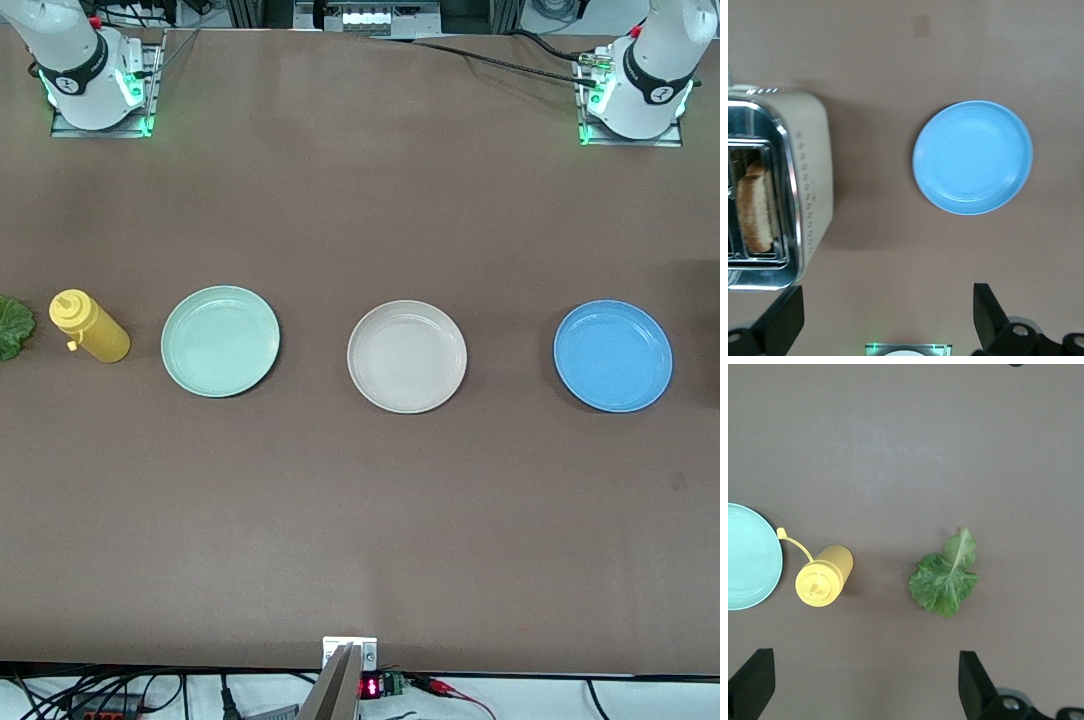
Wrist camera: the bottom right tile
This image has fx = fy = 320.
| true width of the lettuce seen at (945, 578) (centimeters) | 15 |
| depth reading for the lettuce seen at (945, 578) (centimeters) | 58 |
